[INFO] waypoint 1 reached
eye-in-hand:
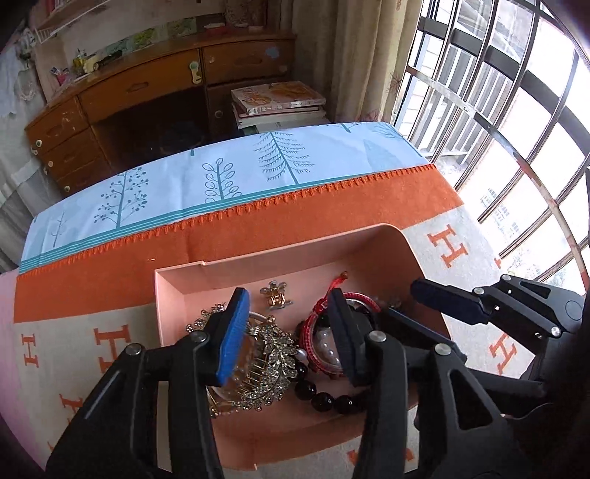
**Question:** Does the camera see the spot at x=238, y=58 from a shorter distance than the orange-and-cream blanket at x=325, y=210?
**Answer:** no

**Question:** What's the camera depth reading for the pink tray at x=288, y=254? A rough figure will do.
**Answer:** Estimated at 6 inches.

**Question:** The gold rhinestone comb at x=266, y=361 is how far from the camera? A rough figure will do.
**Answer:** Around 5 inches.

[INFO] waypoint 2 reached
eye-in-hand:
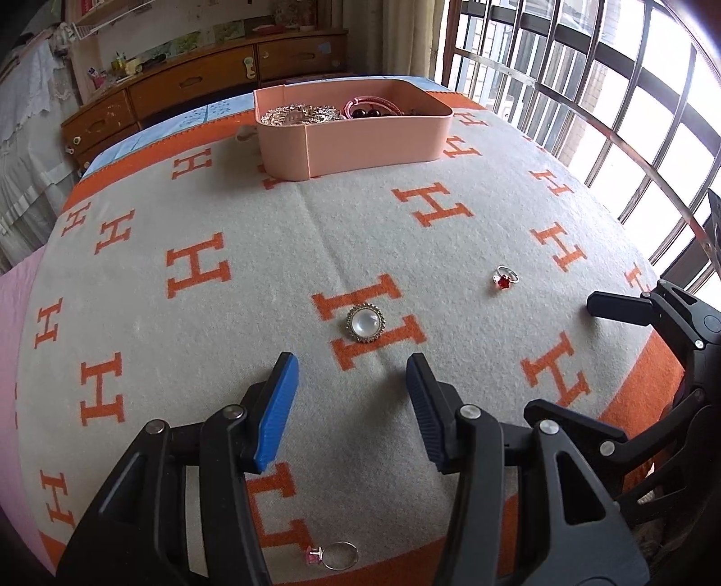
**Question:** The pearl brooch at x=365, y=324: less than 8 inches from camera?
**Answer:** yes

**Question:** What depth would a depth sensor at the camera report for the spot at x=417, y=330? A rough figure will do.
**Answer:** Around 6 inches.

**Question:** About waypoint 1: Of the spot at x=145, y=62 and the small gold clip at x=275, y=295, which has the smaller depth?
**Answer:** The small gold clip at x=275, y=295 is in front.

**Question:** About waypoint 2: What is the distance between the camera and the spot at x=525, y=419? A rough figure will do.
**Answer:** It's roughly 4 inches from the lens.

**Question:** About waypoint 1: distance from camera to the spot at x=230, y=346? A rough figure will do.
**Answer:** I'd say 3 inches.

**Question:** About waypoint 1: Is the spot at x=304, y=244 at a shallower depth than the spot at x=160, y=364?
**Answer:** no

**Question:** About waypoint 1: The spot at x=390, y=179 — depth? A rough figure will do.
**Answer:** Around 10 inches.

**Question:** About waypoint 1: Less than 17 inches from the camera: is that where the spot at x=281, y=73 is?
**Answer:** no

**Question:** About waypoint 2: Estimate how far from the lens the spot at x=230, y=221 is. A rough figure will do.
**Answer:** Roughly 7 inches from the viewpoint.

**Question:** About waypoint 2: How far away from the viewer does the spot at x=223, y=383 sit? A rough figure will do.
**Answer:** 5 inches from the camera.

